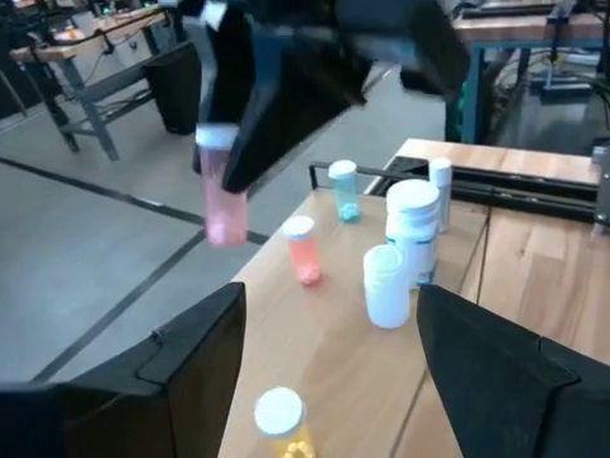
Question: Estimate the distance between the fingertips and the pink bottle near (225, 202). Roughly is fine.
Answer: 125 millimeters.

